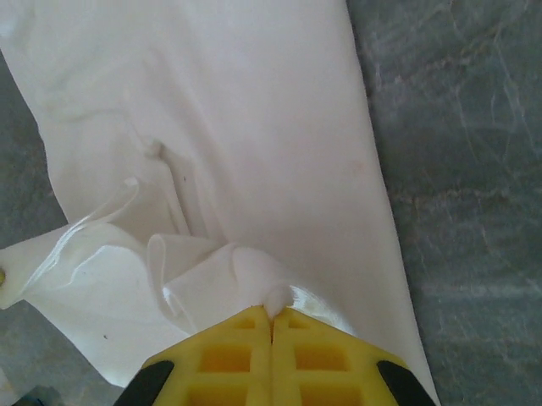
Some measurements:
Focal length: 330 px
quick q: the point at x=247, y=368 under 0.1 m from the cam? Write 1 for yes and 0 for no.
1
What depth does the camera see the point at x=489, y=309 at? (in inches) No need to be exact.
Roughly 6 in.
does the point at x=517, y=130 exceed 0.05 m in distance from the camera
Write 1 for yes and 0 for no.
1
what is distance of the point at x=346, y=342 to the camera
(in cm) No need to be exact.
7 cm.
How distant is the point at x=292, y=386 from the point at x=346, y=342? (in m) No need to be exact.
approx 0.02 m
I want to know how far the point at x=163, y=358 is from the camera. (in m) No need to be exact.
0.06 m, roughly.
